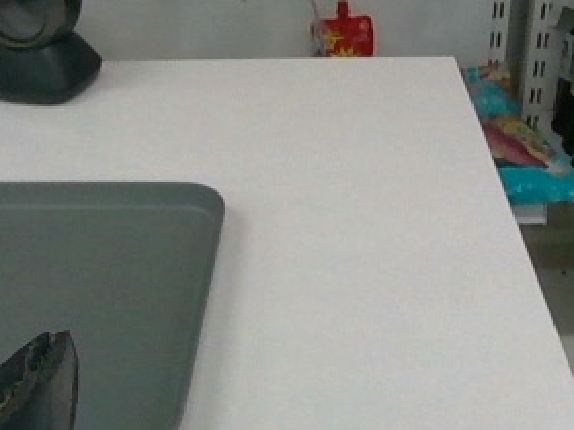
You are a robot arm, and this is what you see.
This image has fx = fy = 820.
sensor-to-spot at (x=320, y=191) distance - 61.6 cm
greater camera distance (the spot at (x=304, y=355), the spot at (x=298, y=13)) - the spot at (x=298, y=13)
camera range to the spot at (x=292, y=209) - 59.8 cm
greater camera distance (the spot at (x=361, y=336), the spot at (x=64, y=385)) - the spot at (x=361, y=336)
